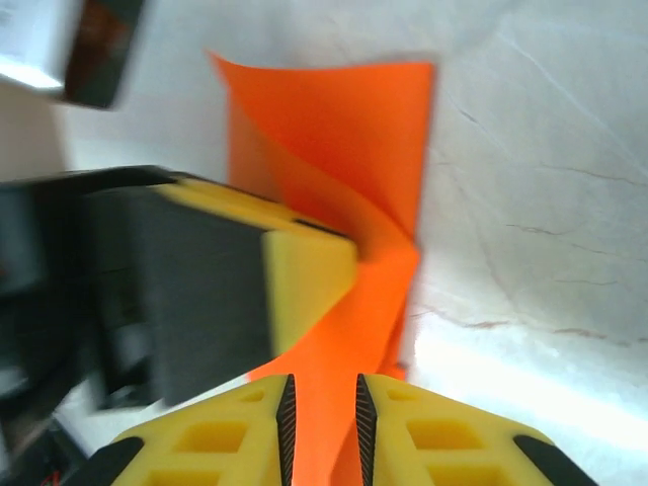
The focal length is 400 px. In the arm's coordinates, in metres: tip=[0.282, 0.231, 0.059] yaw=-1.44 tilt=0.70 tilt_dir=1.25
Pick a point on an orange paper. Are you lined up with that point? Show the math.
Orange paper: at (344, 133)
Where the gripper would land if lowered straight down: (417, 326)
Gap right in the picture ≈ -0.028 m
Gap up in the picture ≈ 0.065 m
Picture right, in the arm's axes = (cos(yaw), sin(yaw)) = (cos(-1.44), sin(-1.44)) = (0.130, -0.991)
Picture up, in the arm's axes = (-sin(yaw), cos(yaw)) = (0.991, 0.130)
Move = gap right · picture right + gap up · picture up = -0.028 · (0.130, -0.991) + 0.065 · (0.991, 0.130) = (0.061, 0.036) m
Target = tip + move = (0.282, 0.231) + (0.061, 0.036) = (0.343, 0.267) m
Distance to move = √(0.061² + 0.036²) = 0.071 m
Lined up (within 0.02 m)? 0.071 ≥ 0.02, so no
